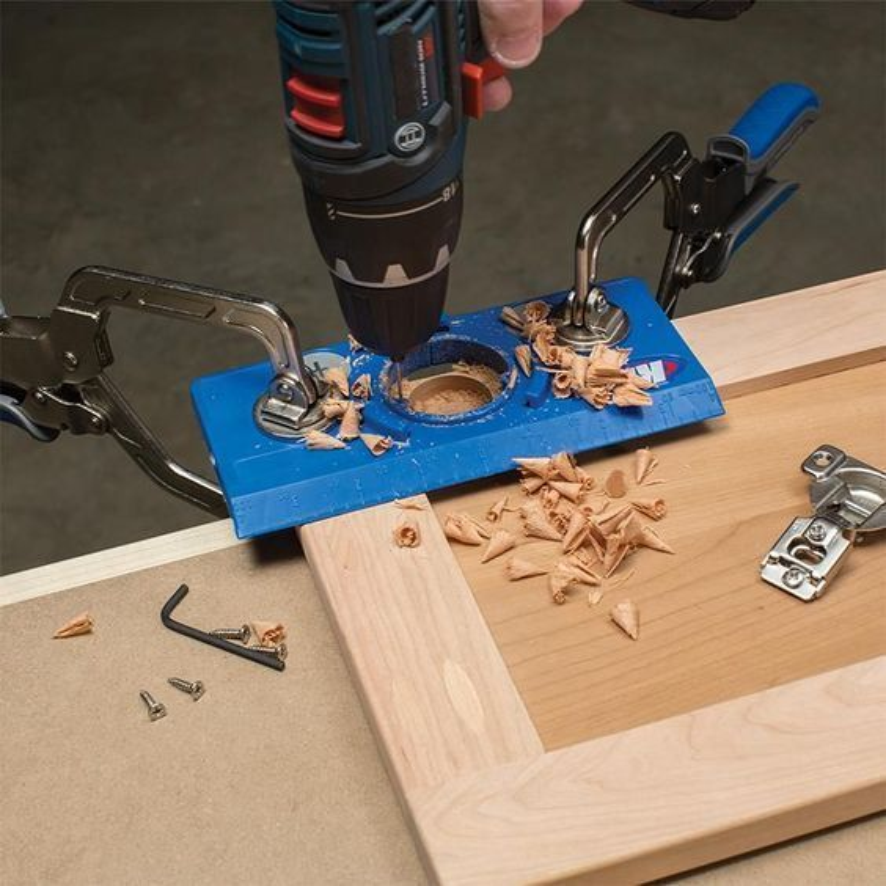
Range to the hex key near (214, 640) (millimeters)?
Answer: 638mm.
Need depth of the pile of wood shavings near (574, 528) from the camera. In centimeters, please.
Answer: 64.0cm.
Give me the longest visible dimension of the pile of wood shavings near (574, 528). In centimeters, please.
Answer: 7.3cm.
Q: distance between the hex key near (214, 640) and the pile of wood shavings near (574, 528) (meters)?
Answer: 0.119m.
